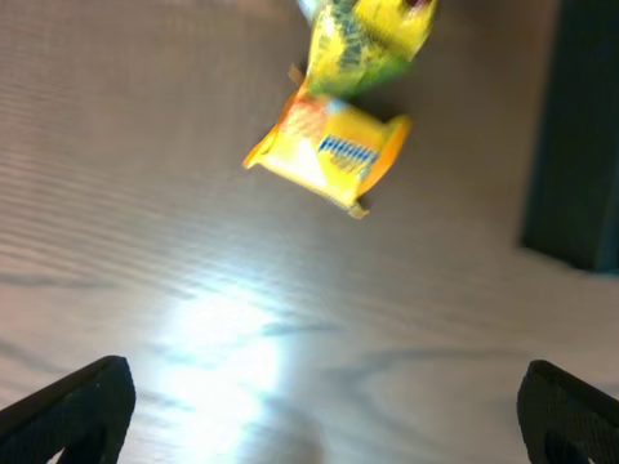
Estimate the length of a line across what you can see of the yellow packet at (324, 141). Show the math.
Real span ~ 6.8 cm
Edges: (279, 121), (387, 170)
Span in pixels = sqrt((387 - 279)**2 + (170 - 121)**2) = 119 px
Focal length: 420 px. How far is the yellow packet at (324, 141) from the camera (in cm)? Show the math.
Distance = focal length * real span / span in pixels = 420 * 6.8 / 119 = 24.0 cm
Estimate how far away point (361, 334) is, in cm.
27.0
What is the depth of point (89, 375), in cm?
8.1
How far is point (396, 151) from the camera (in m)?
0.248
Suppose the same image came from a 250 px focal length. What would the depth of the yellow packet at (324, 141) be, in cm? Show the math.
Distance = focal length * real span / span in pixels = 250 * 6.8 / 119 = 14.3 cm
